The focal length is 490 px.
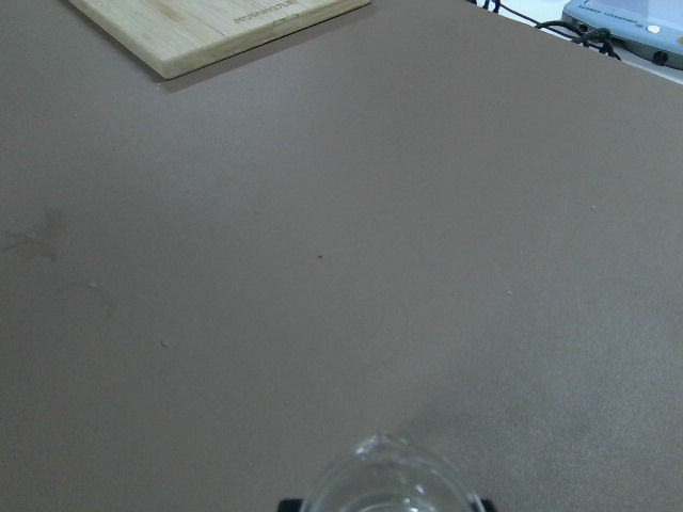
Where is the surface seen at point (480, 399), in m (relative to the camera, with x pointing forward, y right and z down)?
(0.226, 0.063, 0.067)

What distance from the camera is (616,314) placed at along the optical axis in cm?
25.7

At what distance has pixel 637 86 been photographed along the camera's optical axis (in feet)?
1.326

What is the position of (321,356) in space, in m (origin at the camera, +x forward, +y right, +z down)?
(0.241, -0.010, 0.050)

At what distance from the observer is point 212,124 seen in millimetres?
371

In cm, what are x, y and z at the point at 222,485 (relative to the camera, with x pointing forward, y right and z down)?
(20.1, -4.9, 9.5)

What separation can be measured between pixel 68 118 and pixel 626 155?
41.0cm

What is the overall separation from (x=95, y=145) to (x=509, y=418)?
0.322 m

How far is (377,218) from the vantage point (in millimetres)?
304

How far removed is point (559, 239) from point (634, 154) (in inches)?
4.37

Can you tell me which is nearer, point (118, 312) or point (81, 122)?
point (118, 312)

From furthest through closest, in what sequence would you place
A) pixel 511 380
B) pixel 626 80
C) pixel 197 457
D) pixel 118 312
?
pixel 626 80 → pixel 118 312 → pixel 511 380 → pixel 197 457

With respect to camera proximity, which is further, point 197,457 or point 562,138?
point 562,138

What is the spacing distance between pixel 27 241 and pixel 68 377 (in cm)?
10.5

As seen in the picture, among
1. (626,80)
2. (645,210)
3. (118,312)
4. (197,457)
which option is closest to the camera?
(197,457)

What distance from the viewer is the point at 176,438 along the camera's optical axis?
214mm

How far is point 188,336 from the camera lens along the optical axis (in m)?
0.248

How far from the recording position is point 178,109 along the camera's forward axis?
384 mm

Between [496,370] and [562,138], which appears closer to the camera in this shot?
[496,370]

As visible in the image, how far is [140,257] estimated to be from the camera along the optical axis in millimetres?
283

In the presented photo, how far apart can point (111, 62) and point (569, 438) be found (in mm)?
448

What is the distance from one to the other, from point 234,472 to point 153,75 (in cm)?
34.3

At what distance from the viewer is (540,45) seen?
1.479ft
